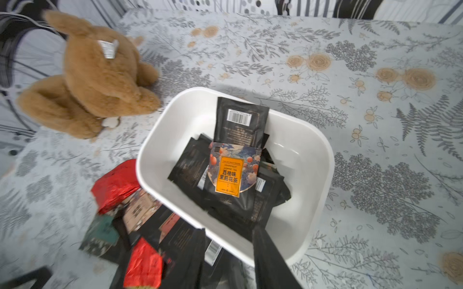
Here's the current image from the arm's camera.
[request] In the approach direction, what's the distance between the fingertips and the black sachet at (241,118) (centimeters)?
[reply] 15.9 centimeters
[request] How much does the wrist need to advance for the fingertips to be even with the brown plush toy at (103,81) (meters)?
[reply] 0.214 meters
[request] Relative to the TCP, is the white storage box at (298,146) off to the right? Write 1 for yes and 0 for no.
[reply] 1
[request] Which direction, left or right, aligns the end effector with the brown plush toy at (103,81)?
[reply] left
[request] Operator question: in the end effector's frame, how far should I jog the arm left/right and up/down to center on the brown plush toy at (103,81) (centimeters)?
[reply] left by 20.7 centimeters / up by 5.6 centimeters
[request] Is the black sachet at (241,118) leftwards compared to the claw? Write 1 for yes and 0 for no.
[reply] 0
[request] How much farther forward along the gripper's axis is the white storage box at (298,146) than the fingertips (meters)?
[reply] 0.150 meters
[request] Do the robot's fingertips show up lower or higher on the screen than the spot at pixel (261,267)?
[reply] higher
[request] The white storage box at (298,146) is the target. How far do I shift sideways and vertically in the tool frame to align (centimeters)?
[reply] right by 9.9 centimeters / down by 2.0 centimeters
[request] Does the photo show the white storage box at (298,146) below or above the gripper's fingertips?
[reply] above
